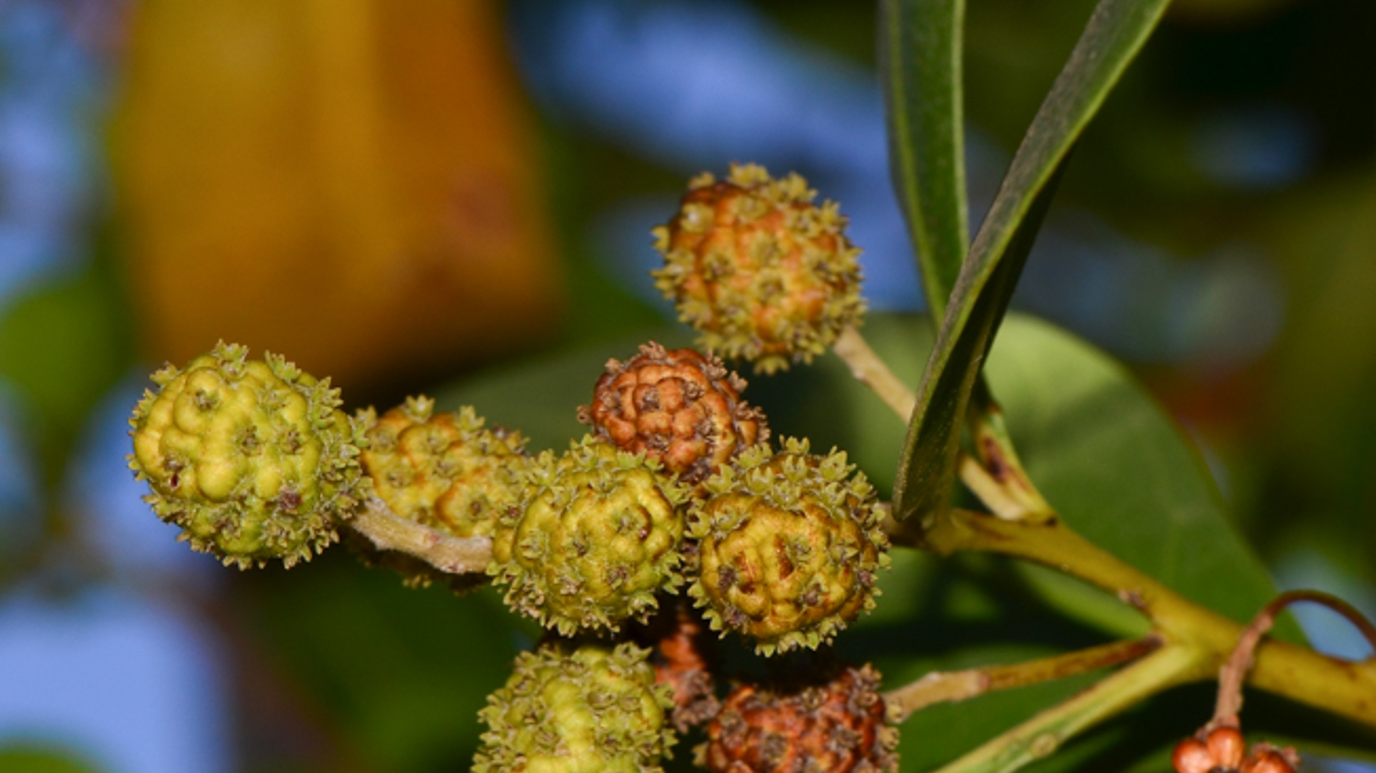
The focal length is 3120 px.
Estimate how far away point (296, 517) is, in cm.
14.8
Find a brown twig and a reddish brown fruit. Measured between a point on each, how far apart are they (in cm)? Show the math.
Brown twig: pixel (1012, 675), depth: about 16.2 cm
Reddish brown fruit: pixel (801, 746), depth: about 15.7 cm
Gap across the image: about 1.2 cm
Depth gap = 16.2 - 15.7 = 0.5 cm
Distance = sqrt(gap across the image^2 + depth gap^2) = sqrt(1.2^2 + 0.5^2) = 1.3 cm
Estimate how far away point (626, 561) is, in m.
0.148
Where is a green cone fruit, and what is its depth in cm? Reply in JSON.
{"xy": [569, 759], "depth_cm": 15.2}
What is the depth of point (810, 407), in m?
0.197
